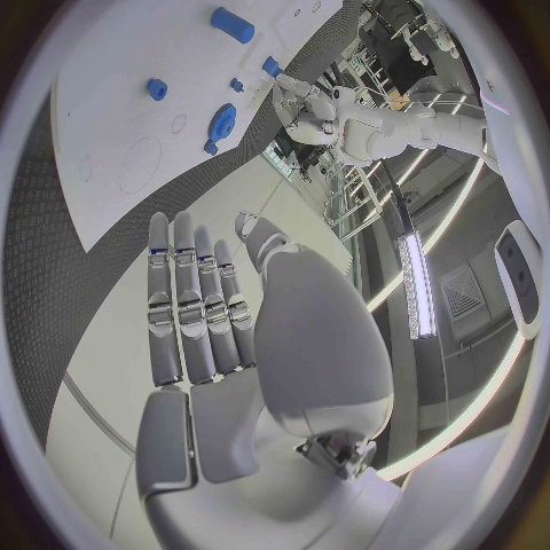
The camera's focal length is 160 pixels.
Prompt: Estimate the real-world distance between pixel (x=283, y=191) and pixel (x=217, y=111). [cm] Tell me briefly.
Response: That's roughly 138.6 centimeters.

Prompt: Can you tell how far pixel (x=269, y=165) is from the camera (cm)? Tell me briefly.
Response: 141.5 centimeters from the camera.

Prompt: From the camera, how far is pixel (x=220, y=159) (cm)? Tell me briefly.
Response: 35.6 centimeters from the camera.

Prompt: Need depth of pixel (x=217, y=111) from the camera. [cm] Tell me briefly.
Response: I'd estimate 18.7 centimeters.

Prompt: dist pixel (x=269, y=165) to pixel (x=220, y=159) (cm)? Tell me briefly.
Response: I'd say 124.6 centimeters.

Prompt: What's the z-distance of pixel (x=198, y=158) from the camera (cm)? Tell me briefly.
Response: About 25.2 centimeters from the camera.

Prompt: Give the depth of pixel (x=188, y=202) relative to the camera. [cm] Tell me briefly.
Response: Close to 36.3 centimeters.

